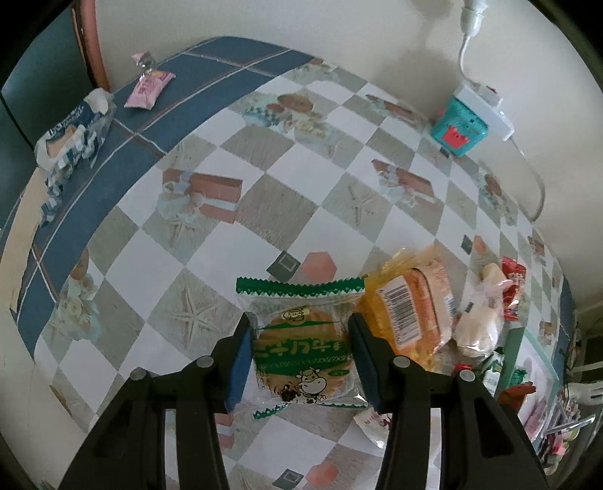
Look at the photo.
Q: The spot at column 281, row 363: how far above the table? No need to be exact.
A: Its height is 82 mm.
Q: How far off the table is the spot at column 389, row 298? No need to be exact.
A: Its height is 49 mm.
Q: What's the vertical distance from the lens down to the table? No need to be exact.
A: The camera is at 192 mm.
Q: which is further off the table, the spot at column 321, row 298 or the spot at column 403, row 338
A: The spot at column 321, row 298 is higher.
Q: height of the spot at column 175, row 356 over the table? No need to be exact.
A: It's 0 mm up.
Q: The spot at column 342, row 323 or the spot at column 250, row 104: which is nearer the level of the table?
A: The spot at column 250, row 104 is lower.
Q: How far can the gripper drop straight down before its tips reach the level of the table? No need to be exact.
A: The drop is 59 mm.
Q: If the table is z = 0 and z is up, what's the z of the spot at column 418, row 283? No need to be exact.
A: Its height is 31 mm.
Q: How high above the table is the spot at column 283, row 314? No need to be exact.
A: It's 81 mm up.
